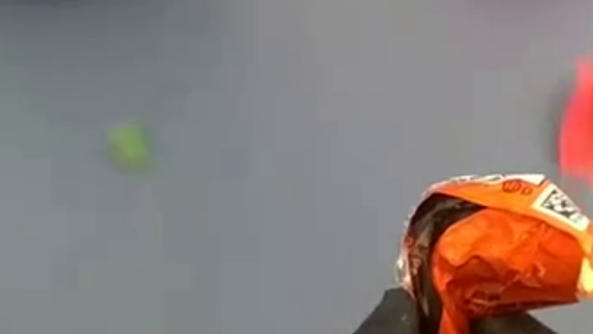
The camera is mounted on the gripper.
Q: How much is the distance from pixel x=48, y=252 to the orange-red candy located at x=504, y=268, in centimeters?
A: Approximately 20.1 cm
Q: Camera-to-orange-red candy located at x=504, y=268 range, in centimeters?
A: Approximately 8.3 cm
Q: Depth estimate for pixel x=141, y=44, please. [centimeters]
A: Approximately 32.2 cm
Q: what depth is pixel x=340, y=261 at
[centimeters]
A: Approximately 23.8 cm
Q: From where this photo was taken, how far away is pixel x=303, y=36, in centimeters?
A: Approximately 33.4 cm
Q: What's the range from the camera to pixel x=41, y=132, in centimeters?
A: Approximately 27.9 cm
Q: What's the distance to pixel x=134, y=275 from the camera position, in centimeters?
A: Approximately 23.2 cm
